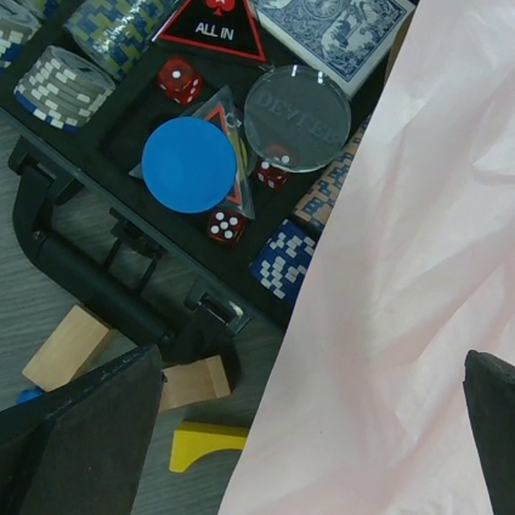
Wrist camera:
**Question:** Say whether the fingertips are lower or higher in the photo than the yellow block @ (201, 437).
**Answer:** Higher.

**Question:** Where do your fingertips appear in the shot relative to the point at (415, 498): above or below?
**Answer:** Above.

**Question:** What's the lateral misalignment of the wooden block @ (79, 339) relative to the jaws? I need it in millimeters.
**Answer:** Left 135 mm.

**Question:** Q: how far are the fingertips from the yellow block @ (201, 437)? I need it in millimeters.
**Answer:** 181 mm.

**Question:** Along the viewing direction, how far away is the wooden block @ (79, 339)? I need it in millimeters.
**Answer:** 302 mm.

